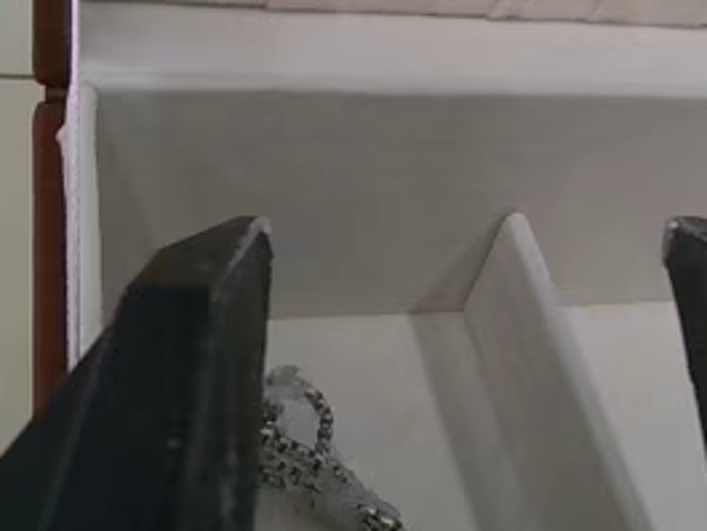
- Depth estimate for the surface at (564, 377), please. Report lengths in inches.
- That's 6.2 in.
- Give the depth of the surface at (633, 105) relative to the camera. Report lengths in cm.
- It's roughly 16.4 cm from the lens.
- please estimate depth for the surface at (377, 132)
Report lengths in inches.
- Estimated at 6.1 in.
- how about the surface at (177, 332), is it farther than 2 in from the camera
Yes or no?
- Yes
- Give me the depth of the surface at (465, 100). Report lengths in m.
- Roughly 0.155 m from the viewpoint.
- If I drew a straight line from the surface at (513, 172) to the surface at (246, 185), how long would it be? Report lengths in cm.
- That's roughly 4.3 cm.
